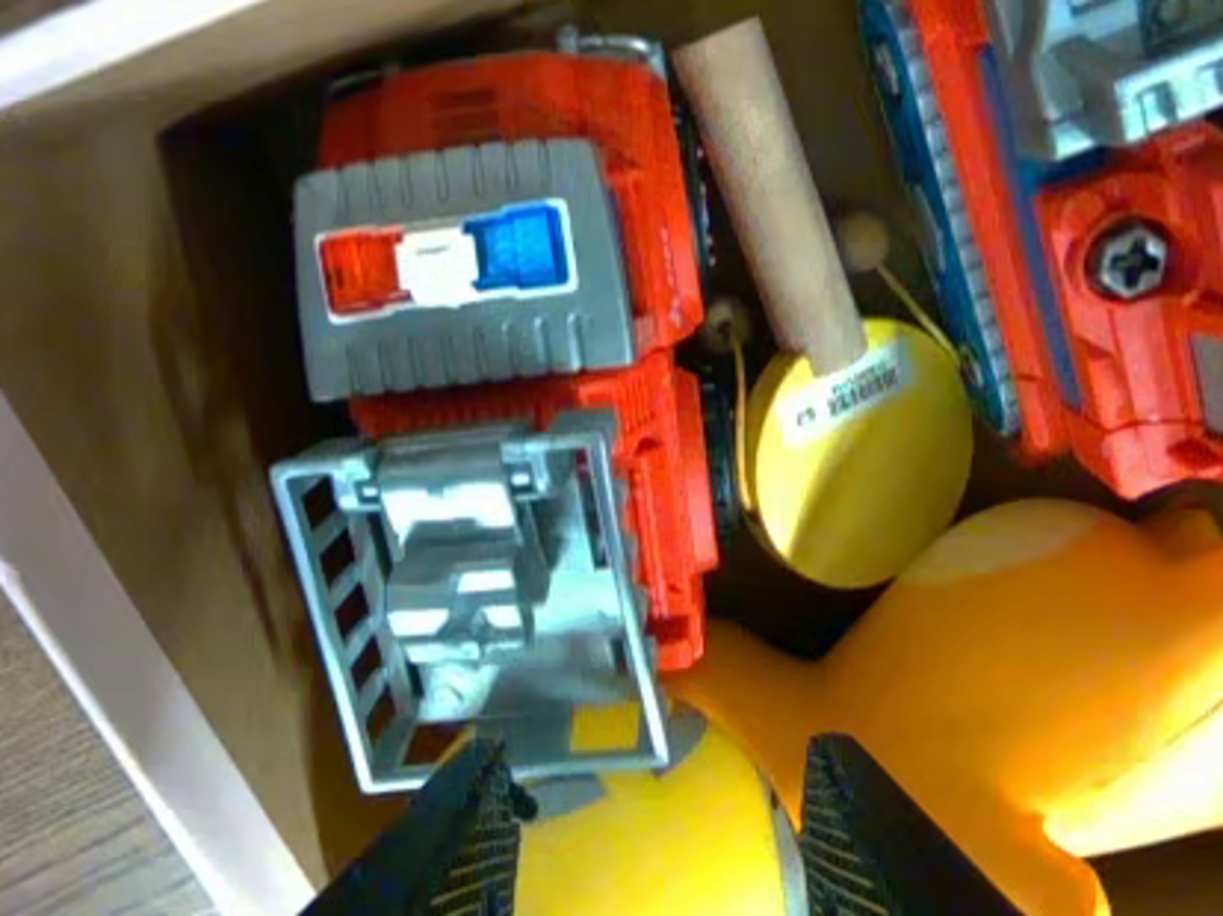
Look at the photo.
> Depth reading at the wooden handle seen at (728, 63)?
Estimated at 146 mm.
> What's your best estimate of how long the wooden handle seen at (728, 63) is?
56 mm.
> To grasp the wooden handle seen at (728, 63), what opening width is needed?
Around 14 mm, I'd say.
